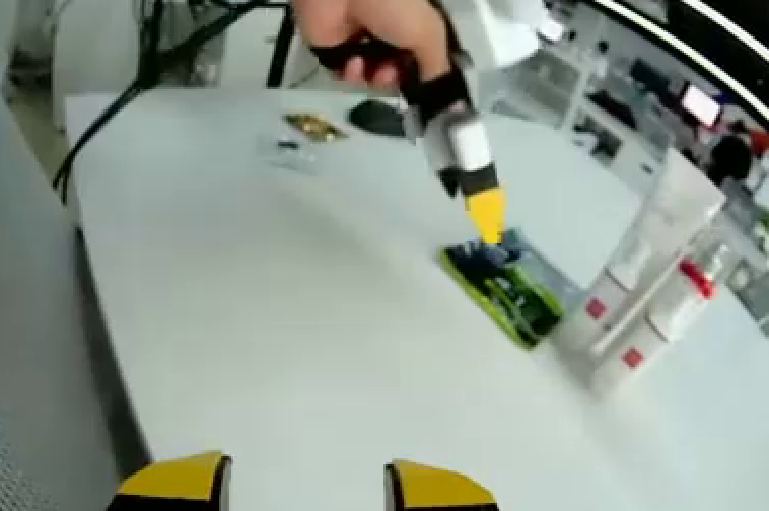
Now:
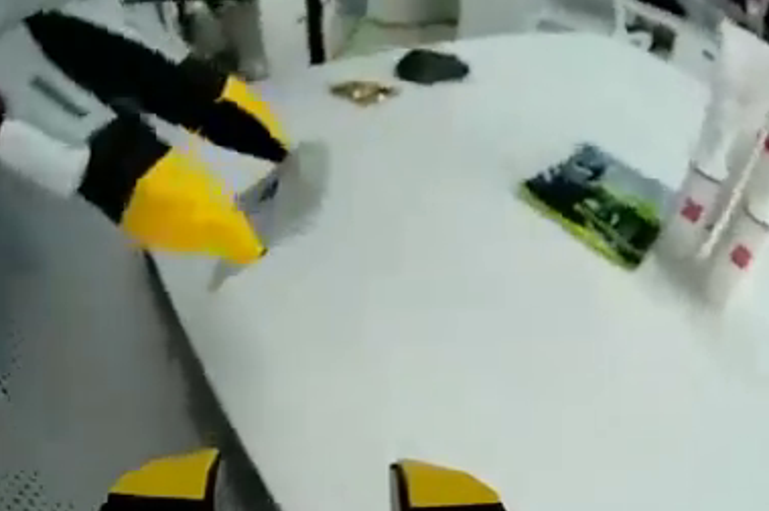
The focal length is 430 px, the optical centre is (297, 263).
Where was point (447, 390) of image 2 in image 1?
[340, 423]
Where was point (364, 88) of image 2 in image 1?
[315, 123]
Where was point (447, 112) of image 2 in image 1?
[388, 166]
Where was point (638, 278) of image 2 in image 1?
[531, 359]
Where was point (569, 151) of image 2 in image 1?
[492, 230]
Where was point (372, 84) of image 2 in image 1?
[323, 121]
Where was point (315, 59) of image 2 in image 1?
[272, 82]
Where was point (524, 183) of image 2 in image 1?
[444, 250]
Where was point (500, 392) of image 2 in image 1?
[388, 434]
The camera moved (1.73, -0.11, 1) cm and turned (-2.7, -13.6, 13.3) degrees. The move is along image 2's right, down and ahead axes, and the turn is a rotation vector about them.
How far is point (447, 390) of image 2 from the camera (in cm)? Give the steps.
In image 1: (340, 423)
Lens distortion: too large to triangulate
Estimated depth ≈ 19.9 cm
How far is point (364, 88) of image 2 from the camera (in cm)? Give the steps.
In image 1: (315, 123)
Lens distortion: too large to triangulate
Estimated depth ≈ 47.0 cm
